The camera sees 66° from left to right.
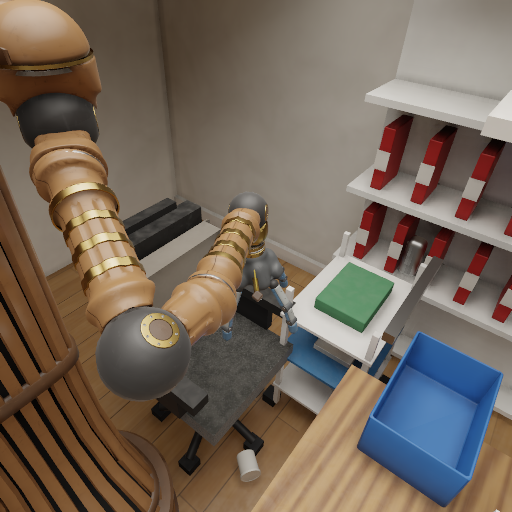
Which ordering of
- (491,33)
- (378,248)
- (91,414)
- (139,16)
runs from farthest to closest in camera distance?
(139,16) → (378,248) → (491,33) → (91,414)

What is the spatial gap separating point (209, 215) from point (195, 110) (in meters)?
0.840

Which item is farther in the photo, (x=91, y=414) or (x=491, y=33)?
(x=491, y=33)

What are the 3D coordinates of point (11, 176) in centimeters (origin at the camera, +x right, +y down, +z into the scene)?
(-142.2, -46.3, 228.7)

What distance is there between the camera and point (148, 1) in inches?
99.35

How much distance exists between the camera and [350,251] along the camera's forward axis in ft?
7.245

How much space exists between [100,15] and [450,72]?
196.6cm

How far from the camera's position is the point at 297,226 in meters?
2.789

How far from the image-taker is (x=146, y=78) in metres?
2.746

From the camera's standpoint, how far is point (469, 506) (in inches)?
41.09

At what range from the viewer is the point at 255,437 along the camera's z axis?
1846 millimetres

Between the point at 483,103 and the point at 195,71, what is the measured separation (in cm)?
182.3

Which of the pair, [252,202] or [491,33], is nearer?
[252,202]

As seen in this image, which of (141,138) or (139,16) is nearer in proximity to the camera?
(139,16)

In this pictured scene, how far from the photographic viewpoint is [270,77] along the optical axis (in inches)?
91.98

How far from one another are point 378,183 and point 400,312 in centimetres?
73.3

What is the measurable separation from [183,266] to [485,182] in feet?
4.193

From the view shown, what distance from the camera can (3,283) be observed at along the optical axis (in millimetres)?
820

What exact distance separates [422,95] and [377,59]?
16.08 inches

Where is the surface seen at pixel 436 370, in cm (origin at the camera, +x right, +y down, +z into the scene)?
(59.9, 38.0, 130.5)

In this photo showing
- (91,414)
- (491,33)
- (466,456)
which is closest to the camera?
(466,456)

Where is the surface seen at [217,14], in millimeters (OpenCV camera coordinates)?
(-230, -1442, 2347)

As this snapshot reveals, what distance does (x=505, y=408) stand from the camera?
2.008 m
